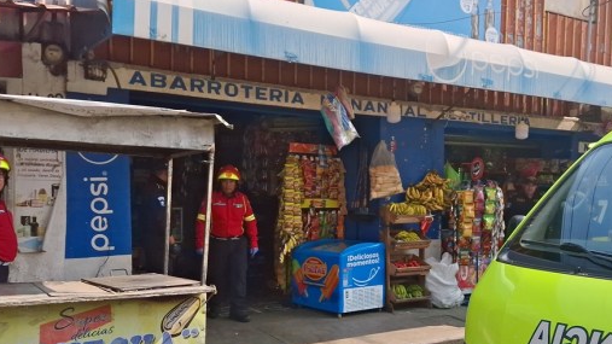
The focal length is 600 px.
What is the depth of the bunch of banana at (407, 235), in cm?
811.7
